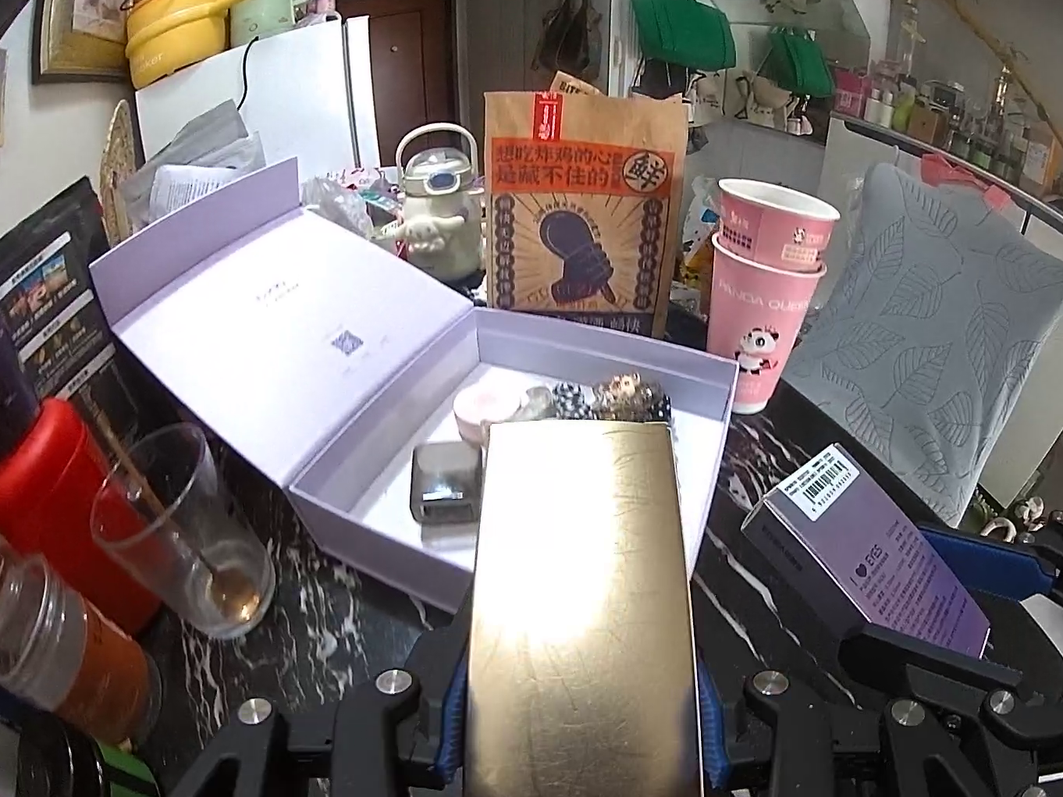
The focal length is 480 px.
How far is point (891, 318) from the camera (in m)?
0.68
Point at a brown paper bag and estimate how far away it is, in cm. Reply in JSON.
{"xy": [587, 220], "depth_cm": 33.4}
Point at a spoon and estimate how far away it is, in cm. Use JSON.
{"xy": [181, 532], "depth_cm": 16.8}
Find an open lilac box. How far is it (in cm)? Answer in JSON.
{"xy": [704, 407], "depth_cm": 36.0}
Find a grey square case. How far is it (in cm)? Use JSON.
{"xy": [442, 482], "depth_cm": 27.3}
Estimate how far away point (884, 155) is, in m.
1.07
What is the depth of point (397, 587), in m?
0.26
